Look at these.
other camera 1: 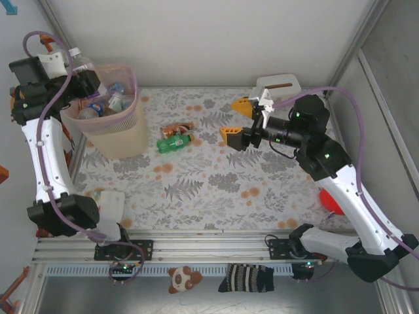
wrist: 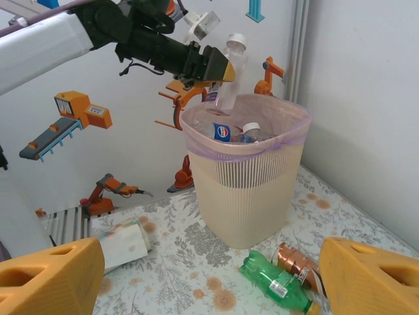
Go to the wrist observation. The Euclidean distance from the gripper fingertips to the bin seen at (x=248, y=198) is 44.9 centimetres.
